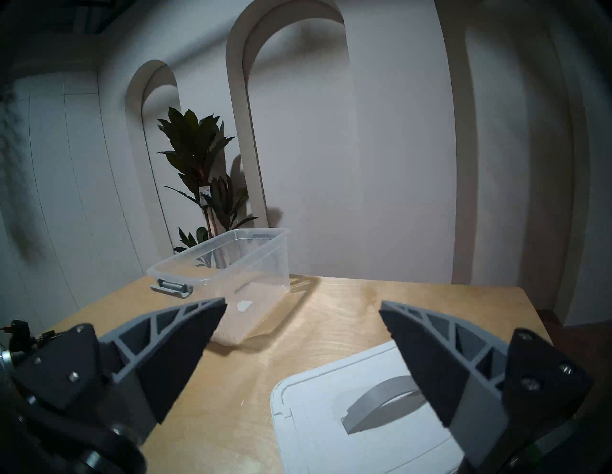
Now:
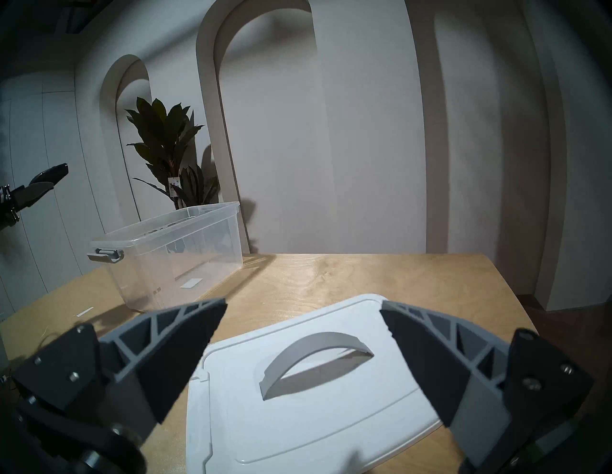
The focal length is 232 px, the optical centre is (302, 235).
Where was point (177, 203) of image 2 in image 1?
[206, 211]
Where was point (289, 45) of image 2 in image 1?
[319, 56]
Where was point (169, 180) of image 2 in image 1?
[200, 189]
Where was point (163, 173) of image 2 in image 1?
[193, 182]
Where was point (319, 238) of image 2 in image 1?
[345, 248]
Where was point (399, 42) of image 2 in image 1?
[432, 58]
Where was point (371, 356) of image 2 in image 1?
hidden
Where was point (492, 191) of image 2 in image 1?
[518, 207]
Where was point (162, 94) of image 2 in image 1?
[191, 103]
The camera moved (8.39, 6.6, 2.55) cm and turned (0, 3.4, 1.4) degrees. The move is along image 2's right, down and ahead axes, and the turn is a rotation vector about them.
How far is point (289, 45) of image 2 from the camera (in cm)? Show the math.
Match in image 1: (319, 56)
Lens distortion: too large to triangulate
Depth by eye: about 132.1 cm
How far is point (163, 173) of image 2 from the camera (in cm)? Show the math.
Match in image 1: (193, 182)
Lens distortion: too large to triangulate
Depth by eye: about 141.1 cm
